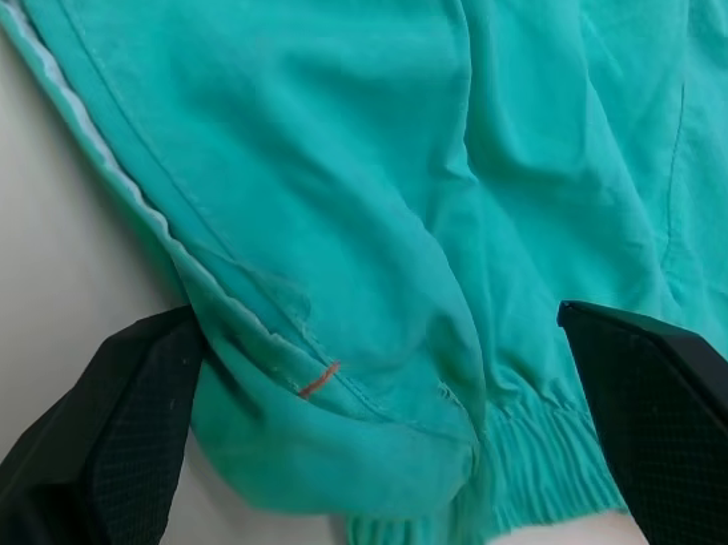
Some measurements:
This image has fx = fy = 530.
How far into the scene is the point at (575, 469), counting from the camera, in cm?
14.2 centimeters
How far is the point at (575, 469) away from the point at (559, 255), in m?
0.057 meters
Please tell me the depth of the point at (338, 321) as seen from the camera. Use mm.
98 millimeters
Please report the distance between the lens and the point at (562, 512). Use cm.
14.2 centimeters
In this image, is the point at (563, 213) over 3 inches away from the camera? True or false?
True
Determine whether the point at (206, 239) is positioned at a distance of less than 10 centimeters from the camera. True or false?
True
